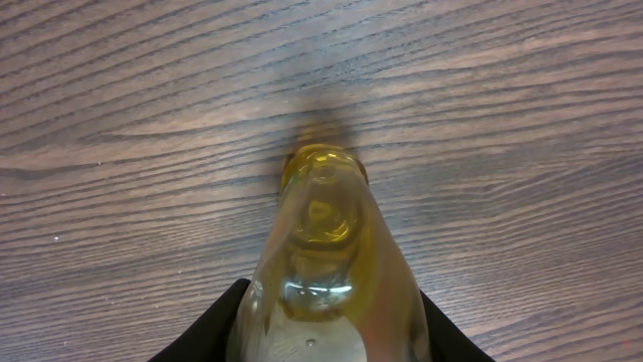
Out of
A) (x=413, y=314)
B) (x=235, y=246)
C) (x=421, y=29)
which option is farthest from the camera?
(x=235, y=246)

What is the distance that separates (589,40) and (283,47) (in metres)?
0.16

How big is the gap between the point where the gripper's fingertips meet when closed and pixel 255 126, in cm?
10.8

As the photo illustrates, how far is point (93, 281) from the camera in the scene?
0.636ft

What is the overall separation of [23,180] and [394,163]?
206 mm

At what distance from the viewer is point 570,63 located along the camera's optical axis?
0.17 m

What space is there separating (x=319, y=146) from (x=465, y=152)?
0.264 ft

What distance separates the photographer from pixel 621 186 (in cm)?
18.6

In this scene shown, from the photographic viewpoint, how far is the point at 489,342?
0.684ft

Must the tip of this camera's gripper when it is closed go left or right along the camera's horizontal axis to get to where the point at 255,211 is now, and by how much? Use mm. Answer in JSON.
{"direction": "left", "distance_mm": 37}

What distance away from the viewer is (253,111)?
17.3cm

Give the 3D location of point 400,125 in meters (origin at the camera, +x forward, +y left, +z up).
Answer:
(0.176, -0.042, 0.031)

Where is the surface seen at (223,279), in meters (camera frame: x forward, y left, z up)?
(0.195, 0.059, -0.058)

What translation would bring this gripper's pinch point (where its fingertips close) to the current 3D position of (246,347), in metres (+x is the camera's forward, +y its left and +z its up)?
(-0.023, 0.016, -0.003)

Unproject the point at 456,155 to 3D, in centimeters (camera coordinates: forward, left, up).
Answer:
(18.0, -7.4, 1.5)

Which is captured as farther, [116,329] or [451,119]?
[116,329]

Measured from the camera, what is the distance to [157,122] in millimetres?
173

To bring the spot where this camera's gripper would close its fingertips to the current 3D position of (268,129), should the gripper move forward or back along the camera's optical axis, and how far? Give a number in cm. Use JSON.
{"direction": "forward", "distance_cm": 8.0}

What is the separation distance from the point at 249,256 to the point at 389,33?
14.5 centimetres

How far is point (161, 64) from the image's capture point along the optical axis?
0.17 metres

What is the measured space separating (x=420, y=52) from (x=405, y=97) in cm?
2.3

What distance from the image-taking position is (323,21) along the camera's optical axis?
16.4cm

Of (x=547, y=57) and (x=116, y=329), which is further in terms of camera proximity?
(x=116, y=329)

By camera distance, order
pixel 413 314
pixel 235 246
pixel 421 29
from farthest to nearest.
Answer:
pixel 235 246 > pixel 421 29 > pixel 413 314

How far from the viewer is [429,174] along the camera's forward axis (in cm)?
18.3

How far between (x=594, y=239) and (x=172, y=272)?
0.25m

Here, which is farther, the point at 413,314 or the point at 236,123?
the point at 236,123
